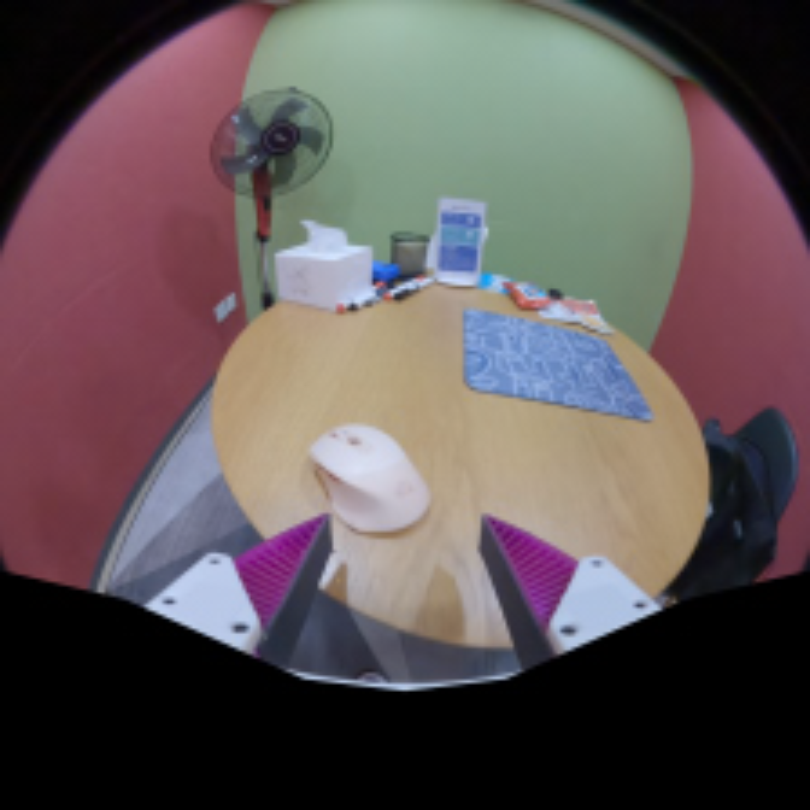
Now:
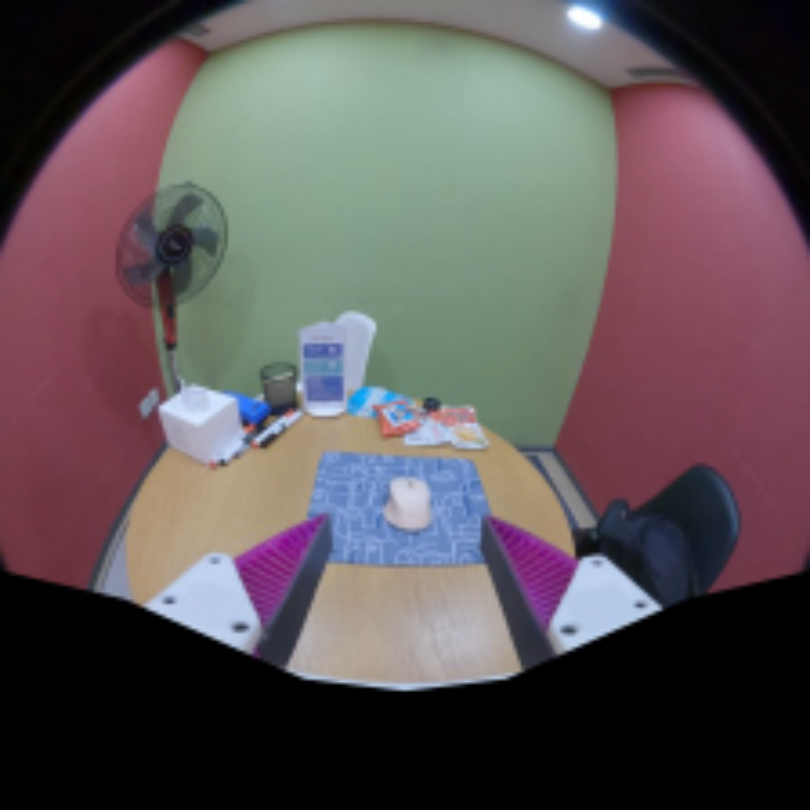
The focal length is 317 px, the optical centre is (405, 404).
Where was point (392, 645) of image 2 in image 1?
[583, 484]
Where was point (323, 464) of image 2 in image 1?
[469, 317]
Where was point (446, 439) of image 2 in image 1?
[576, 319]
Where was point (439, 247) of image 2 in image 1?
[540, 172]
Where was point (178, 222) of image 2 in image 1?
[283, 119]
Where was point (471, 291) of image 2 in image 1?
[569, 217]
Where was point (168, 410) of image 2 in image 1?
[288, 255]
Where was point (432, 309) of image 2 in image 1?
[532, 228]
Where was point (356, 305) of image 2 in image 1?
hidden
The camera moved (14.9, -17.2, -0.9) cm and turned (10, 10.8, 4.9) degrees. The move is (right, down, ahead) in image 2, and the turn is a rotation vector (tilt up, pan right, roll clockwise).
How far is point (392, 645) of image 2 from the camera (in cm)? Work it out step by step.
Same point in image 1: (583, 484)
Lens distortion: too large to triangulate
Depth by eye ≈ 29.5 cm
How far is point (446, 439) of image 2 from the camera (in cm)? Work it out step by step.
Same point in image 1: (576, 319)
Lens distortion: too large to triangulate
Depth by eye ≈ 68.1 cm
